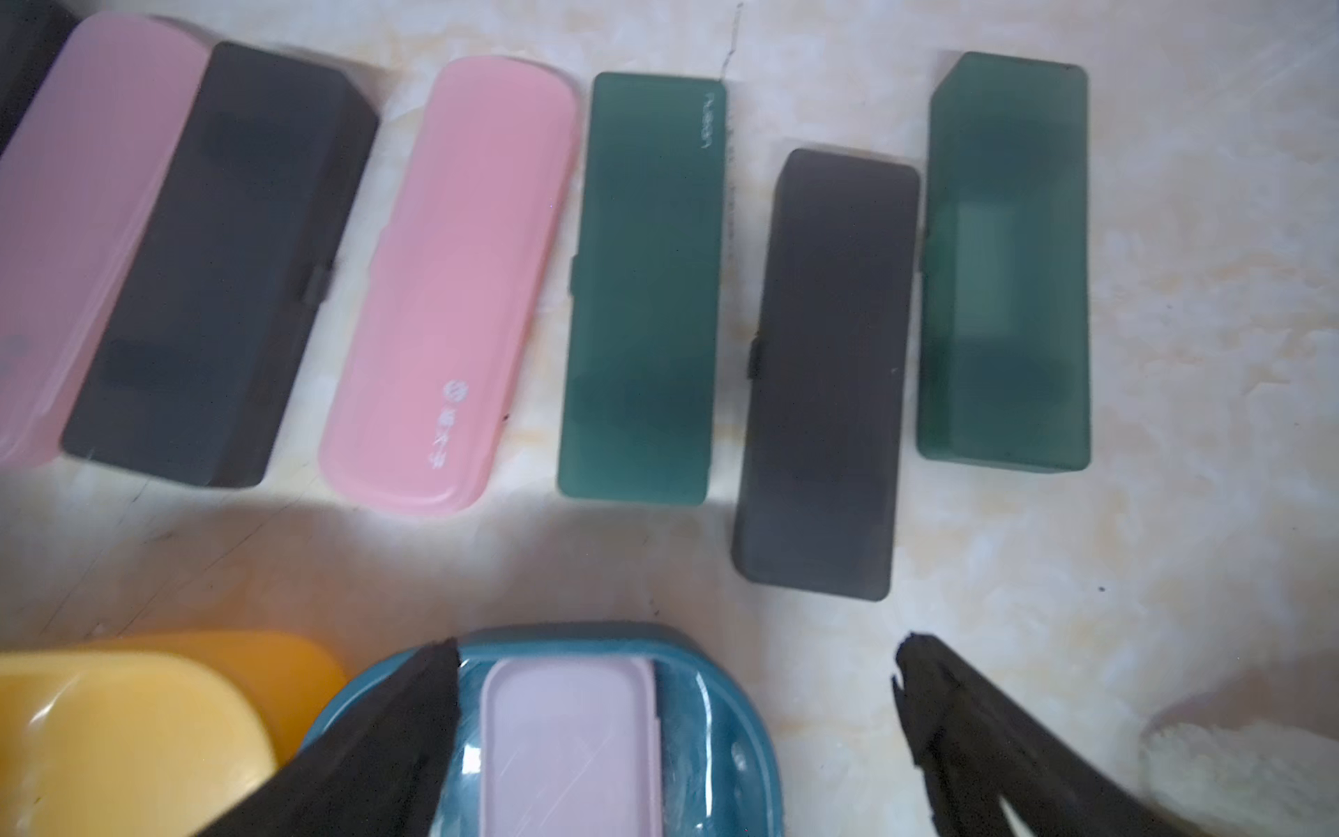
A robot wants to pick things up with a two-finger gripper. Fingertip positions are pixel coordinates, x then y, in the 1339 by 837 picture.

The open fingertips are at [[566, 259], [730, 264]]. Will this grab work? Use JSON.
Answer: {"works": true}

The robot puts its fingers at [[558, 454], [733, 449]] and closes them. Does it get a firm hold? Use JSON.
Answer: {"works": false, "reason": "off_balance"}

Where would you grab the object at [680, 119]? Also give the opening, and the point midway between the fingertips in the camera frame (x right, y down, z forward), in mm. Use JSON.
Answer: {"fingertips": [[560, 285], [731, 299]], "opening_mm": 90, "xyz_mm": [-13, -59, 247]}

